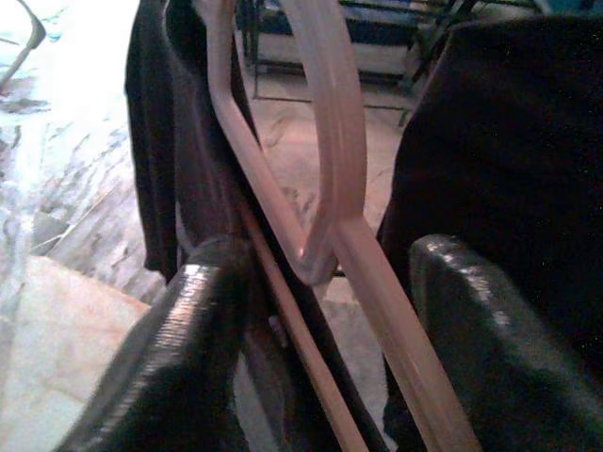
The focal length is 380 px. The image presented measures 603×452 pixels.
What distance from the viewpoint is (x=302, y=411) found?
11.9 cm

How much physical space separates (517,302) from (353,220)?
3.6cm

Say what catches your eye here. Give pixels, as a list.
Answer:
- pink hanger (330,159)

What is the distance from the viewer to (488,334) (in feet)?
0.21

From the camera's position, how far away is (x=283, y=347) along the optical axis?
0.12 m

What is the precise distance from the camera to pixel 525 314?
6.4 cm

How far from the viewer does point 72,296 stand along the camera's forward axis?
31.87 inches

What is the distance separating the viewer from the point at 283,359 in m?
0.12

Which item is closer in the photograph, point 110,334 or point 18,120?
point 110,334

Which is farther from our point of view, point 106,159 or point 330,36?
point 106,159

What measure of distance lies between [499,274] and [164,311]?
6.2 cm

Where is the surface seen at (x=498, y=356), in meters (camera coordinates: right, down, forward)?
(0.032, 0.022, 0.062)

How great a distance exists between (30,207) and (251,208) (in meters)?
1.02

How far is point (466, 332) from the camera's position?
71 mm

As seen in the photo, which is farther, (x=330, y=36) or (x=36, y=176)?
(x=36, y=176)

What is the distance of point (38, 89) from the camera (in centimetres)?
115.5

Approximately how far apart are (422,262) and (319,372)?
1.89 inches

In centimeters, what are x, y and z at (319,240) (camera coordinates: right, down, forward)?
(0.4, 0.5, 9.5)
